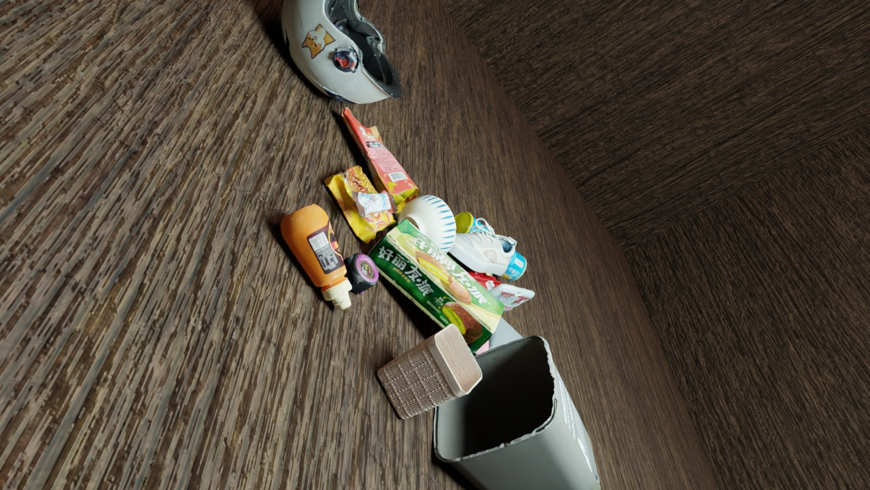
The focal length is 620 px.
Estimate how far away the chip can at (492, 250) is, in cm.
143.8
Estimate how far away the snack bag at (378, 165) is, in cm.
120.5
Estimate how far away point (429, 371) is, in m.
0.837
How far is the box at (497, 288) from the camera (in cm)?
133.5
